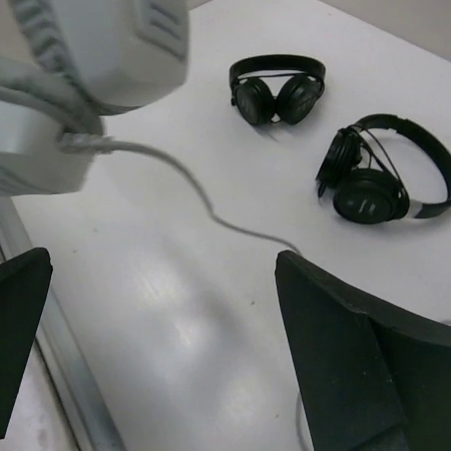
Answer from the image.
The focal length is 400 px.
- How far does the headphones located at (371, 195) sit to either side of the jaws? Give it in metres.
- right by 0.222 m
- Give the along-axis distance from the fingertip plane to the headphones located at (371, 195). Give it in metres.
- 0.211 m
